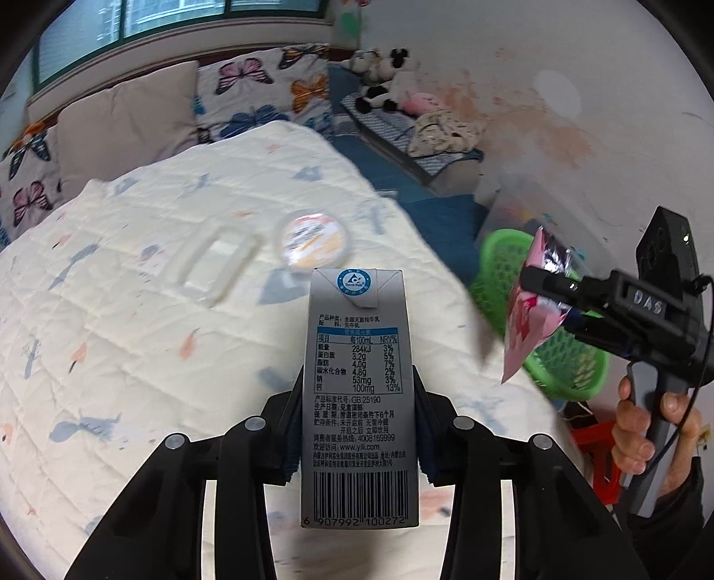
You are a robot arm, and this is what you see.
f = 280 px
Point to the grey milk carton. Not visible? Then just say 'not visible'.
(357, 384)
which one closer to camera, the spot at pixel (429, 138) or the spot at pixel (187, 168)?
the spot at pixel (187, 168)
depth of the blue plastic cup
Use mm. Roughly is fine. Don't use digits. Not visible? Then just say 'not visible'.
not visible
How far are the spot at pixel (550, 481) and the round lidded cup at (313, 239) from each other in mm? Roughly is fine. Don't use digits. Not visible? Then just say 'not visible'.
two hundred thirty millimetres
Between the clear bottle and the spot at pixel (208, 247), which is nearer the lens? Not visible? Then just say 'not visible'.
not visible
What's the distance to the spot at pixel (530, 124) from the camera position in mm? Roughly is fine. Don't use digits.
six hundred sixty-seven millimetres
